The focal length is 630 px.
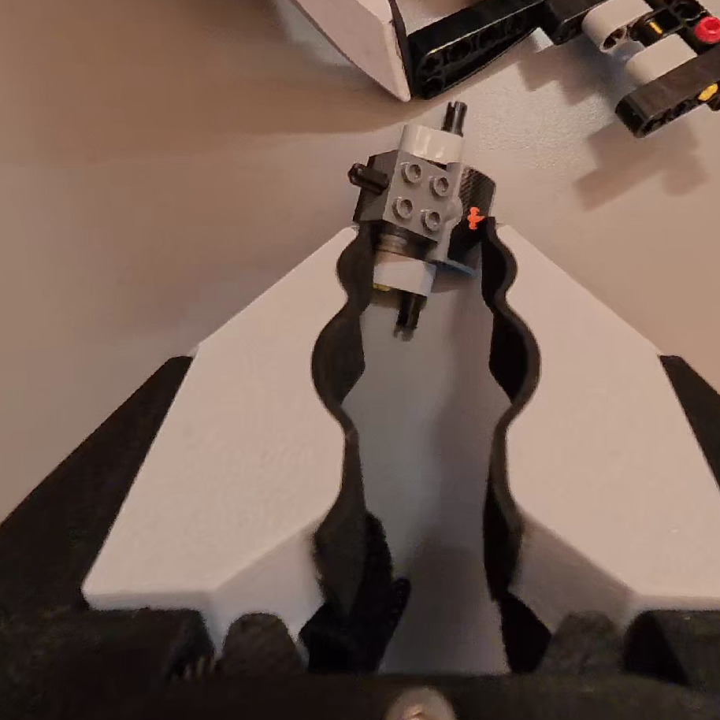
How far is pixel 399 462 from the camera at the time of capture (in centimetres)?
15.4

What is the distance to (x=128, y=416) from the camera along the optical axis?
8.7 centimetres

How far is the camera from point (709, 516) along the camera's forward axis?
69 millimetres

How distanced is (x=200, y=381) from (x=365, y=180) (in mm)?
66

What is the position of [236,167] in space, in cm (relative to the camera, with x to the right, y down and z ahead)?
(-3.0, -4.8, 15.7)

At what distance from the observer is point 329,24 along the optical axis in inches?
5.10

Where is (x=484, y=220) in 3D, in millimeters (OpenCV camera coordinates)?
(29, -33, 142)

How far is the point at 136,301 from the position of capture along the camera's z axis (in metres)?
0.158

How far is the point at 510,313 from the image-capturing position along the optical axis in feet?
0.329

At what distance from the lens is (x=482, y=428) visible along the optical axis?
15.3cm

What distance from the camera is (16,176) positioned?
0.525 feet

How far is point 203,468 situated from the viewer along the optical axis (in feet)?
0.262

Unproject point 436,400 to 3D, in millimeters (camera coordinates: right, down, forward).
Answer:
(19, 9, 153)
